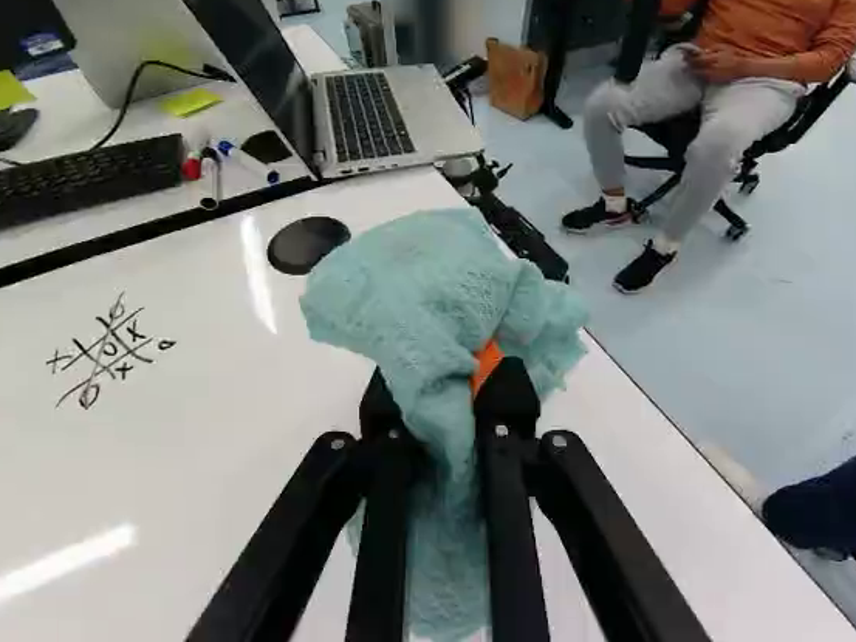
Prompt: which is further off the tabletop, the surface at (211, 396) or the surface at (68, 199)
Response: the surface at (68, 199)

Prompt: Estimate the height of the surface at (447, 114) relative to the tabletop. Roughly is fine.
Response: 2cm

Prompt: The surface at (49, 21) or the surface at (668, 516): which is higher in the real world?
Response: the surface at (49, 21)

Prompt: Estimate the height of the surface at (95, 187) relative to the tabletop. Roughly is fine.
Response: 3cm

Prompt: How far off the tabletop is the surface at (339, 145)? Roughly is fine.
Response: 2cm

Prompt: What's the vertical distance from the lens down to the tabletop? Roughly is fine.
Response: 28cm

